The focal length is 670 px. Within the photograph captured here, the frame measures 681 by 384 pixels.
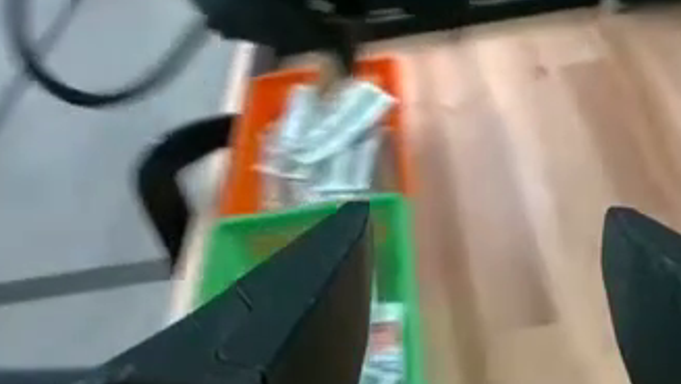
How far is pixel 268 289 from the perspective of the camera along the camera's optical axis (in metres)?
0.078

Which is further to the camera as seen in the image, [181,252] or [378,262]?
[181,252]

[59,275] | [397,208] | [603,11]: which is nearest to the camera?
[397,208]

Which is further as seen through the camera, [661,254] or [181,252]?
[181,252]

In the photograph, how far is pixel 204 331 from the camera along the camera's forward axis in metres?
0.069

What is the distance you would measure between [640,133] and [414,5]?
22.3 cm

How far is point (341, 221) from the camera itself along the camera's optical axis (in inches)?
3.89

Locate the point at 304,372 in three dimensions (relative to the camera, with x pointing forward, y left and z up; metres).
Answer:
(0.069, 0.003, -0.018)

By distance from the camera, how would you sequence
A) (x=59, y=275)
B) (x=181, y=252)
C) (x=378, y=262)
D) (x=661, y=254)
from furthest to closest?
(x=59, y=275) > (x=181, y=252) > (x=378, y=262) > (x=661, y=254)

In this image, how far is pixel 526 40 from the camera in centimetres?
56.9

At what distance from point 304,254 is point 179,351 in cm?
2.5

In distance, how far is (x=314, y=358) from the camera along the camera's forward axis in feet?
0.237

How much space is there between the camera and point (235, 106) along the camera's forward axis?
0.575 meters

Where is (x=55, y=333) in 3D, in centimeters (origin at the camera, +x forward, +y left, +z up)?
(161.5, 61.7, -30.4)

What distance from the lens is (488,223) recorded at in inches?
16.81

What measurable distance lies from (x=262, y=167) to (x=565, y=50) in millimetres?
279

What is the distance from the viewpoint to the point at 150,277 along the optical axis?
65.97 inches

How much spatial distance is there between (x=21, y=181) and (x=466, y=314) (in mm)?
1947

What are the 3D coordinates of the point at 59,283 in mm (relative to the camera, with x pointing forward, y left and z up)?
(1728, 656, -210)

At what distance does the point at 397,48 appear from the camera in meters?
0.601

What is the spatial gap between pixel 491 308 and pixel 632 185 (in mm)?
132

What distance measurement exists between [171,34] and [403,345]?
2.392 m

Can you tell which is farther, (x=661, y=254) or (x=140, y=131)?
(x=140, y=131)
